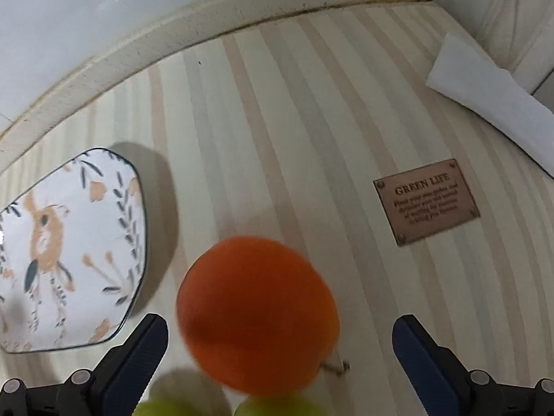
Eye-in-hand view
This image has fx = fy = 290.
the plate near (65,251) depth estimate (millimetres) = 203
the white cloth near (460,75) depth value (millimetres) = 182
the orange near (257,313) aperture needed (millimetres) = 77
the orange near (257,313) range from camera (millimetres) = 115
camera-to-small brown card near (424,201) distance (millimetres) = 180
